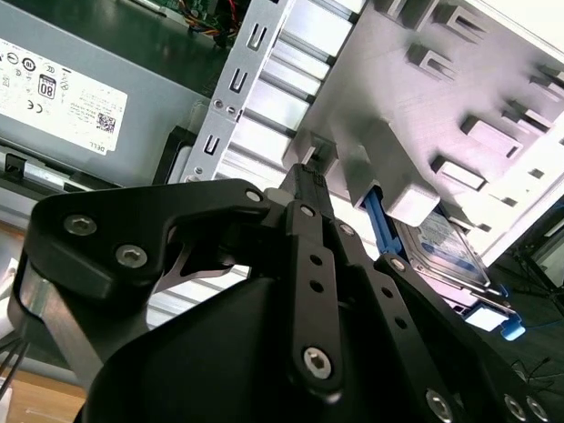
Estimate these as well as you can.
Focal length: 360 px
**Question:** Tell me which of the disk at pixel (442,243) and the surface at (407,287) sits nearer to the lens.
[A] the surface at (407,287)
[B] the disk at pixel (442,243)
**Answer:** A

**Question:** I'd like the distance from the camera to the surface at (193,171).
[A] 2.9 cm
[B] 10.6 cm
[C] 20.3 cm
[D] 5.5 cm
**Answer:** C

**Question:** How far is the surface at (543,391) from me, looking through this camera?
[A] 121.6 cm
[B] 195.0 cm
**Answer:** B

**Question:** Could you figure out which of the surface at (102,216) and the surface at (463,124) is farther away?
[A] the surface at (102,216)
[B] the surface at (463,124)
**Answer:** B

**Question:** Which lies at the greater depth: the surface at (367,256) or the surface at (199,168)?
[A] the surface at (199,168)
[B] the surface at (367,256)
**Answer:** A

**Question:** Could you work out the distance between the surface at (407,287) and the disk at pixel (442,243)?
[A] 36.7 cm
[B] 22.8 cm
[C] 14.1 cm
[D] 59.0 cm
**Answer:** B

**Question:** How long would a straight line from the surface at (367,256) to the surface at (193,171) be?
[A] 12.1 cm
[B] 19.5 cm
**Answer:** A

